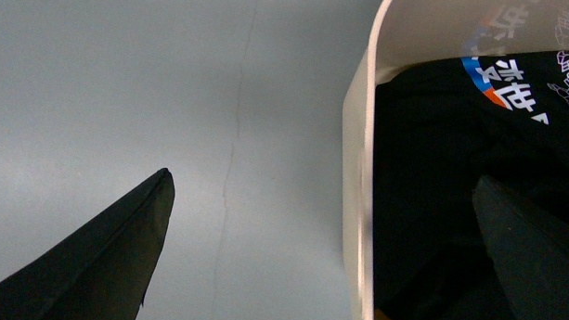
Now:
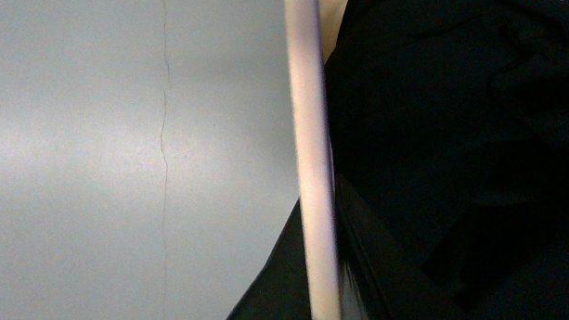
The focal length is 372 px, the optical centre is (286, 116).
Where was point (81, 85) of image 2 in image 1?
[161, 132]
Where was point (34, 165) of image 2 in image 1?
[111, 198]
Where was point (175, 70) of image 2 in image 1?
[244, 127]
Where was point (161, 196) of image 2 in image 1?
[218, 237]
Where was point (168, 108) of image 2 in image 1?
[234, 158]
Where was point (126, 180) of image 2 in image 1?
[189, 219]
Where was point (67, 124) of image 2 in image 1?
[144, 165]
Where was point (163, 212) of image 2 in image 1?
[219, 252]
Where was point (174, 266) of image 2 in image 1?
[222, 304]
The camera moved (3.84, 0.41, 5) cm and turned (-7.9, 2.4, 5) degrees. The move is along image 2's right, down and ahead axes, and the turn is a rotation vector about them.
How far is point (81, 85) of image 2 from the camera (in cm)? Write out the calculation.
Match in image 1: (161, 132)
Lens distortion: small
Corrected for the turn = (161, 132) rotated by (7.9, -2.4, -5) degrees = (143, 92)
Shift in x = 143 − 81 = 62 px
Pixels from centre = 143 − 286 = -143 px
Depth = (focal length × move right − pixels from centre × move ahead) / shift = (372 × 3.84 − (-143) × 5) / 62 = (1428.48 − (-715)) / 62 = 2143.48 / 62 = 34.6 cm
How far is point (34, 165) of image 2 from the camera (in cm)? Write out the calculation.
Match in image 1: (111, 198)
Lens distortion: small
Corrected for the turn = (111, 198) rotated by (7.9, -2.4, -5) degrees = (102, 162)
Shift in x = 102 − 34 = 68 px
Pixels from centre = 102 − 286 = -184 px
Depth = (focal length × move right − pixels from centre × move ahead) / shift = (372 × 3.84 − (-184) × 5) / 68 = (1428.48 − (-920)) / 68 = 2348.48 / 68 = 34.5 cm
